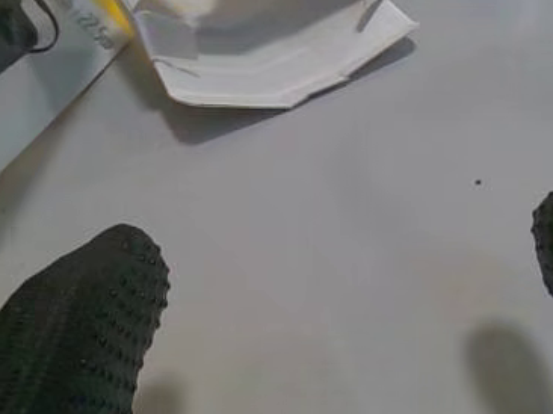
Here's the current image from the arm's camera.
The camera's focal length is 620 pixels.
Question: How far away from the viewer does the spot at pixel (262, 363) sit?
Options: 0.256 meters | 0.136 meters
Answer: 0.136 meters

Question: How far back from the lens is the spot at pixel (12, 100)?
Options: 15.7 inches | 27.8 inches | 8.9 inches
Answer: 8.9 inches

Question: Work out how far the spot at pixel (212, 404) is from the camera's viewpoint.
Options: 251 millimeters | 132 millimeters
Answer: 132 millimeters

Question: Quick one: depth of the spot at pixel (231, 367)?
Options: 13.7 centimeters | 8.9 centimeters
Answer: 13.7 centimeters

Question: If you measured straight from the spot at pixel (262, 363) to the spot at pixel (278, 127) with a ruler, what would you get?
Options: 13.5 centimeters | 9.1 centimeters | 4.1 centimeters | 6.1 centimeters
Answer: 9.1 centimeters

